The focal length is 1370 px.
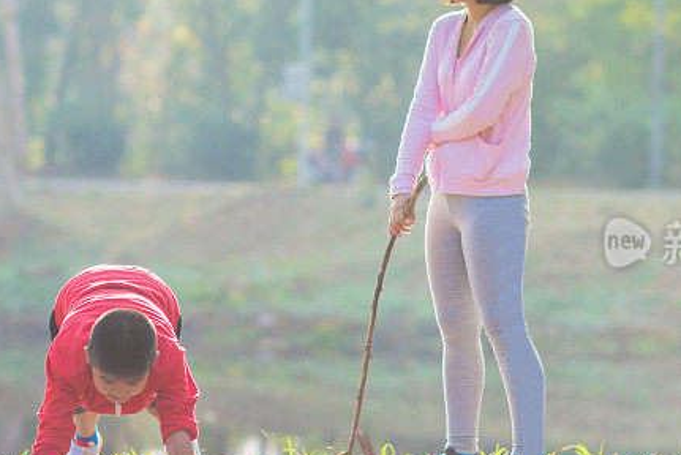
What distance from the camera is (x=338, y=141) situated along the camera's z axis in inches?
1231

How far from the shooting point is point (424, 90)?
5006 mm

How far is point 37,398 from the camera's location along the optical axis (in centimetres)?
1656

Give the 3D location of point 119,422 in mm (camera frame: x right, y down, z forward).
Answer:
(-2472, 2181, 15298)

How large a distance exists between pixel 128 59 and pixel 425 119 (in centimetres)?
4473

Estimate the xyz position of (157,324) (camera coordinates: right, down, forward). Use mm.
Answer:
(-556, 295, 4158)

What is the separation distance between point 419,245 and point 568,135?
29.3ft

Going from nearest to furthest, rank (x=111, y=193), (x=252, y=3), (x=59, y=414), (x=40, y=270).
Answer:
(x=59, y=414) → (x=40, y=270) → (x=111, y=193) → (x=252, y=3)

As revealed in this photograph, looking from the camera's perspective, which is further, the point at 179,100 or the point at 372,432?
the point at 179,100

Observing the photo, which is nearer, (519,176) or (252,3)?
(519,176)

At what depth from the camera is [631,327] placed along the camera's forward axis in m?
21.0

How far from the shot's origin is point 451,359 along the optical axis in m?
5.02

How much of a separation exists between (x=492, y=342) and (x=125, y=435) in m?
10.3

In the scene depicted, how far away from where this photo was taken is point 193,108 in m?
38.3

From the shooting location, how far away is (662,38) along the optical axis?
31.5 m

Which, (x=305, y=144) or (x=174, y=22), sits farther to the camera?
(x=174, y=22)

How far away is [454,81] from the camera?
490cm

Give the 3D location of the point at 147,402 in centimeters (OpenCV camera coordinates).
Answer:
(-58, 53, 412)

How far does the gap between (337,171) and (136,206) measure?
5.35m

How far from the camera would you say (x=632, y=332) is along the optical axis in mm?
20983

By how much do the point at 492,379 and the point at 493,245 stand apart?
1394cm

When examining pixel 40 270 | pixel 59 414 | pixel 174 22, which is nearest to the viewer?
pixel 59 414

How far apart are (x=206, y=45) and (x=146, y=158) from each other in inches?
143
